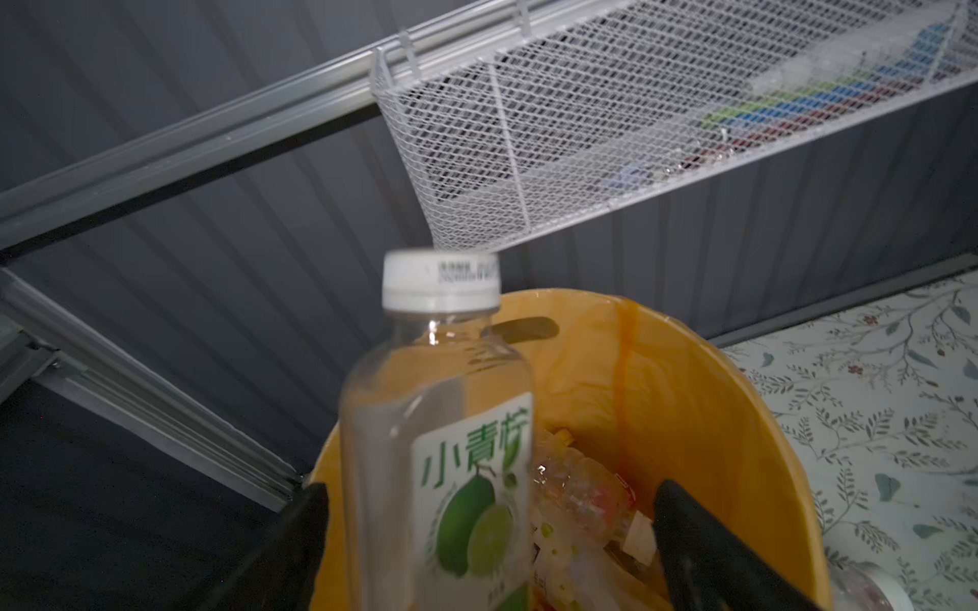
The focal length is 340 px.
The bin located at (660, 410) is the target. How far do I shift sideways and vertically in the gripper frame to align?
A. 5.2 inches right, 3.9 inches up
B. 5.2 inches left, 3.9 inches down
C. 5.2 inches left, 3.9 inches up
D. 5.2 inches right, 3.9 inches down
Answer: D. 5.2 inches right, 3.9 inches down
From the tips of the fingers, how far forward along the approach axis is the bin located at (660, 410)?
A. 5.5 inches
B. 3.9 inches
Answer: A. 5.5 inches
